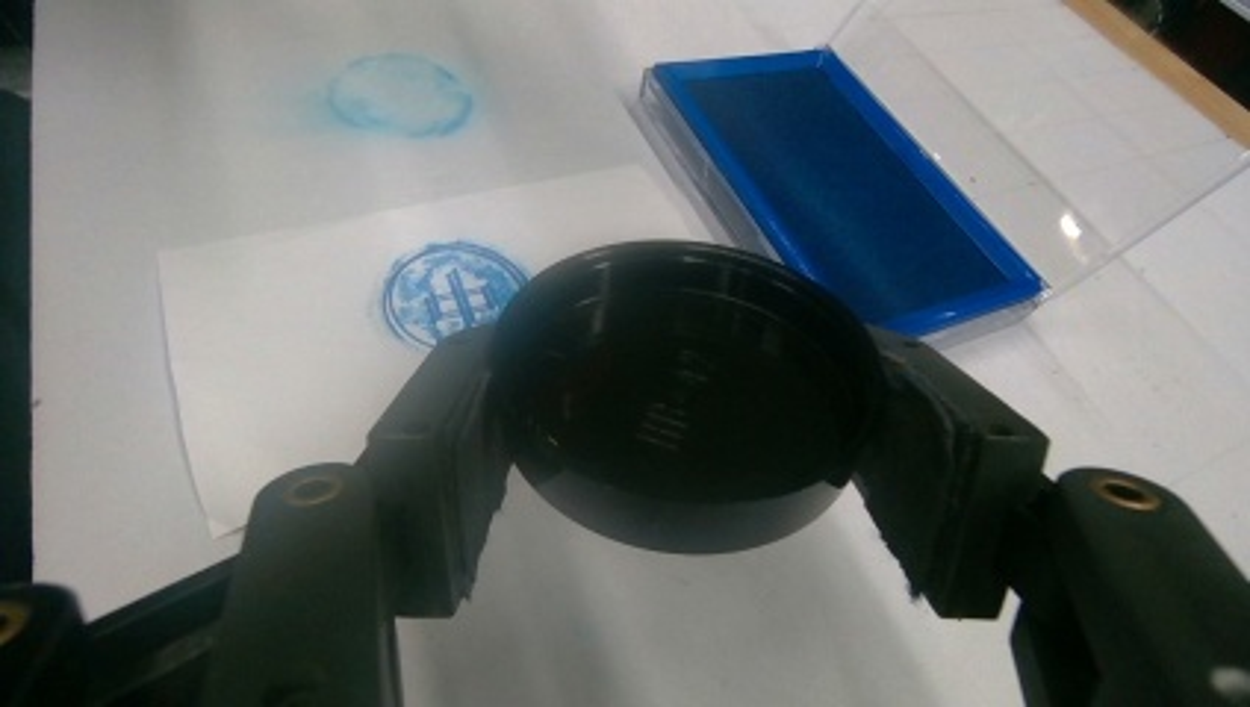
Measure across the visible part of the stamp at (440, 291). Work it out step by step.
Physical size ≈ 3.8 cm
Endpoints: (387, 314), (509, 262)
Size in the image = √((509 − 387)² + (314 − 262)²) = 133 px
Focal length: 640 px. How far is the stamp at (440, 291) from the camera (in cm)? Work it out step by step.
Distance from the camera = focal length × physical size ÷ size in the image = 640 × 3.8 ÷ 133 = 18.3 cm
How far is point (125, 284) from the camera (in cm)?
16.5
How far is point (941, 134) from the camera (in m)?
0.276
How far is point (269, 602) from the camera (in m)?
0.052
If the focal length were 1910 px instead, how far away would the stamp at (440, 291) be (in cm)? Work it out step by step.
Distance from the camera = focal length × physical size ÷ size in the image = 1910 × 3.8 ÷ 133 = 54.6 cm
